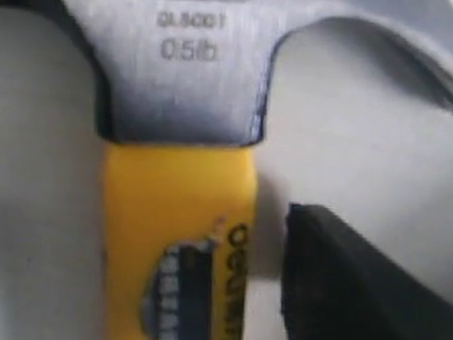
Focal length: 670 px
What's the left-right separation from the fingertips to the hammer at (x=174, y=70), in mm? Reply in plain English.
The left-right offset of the hammer at (x=174, y=70) with respect to the end effector is 5 millimetres right.
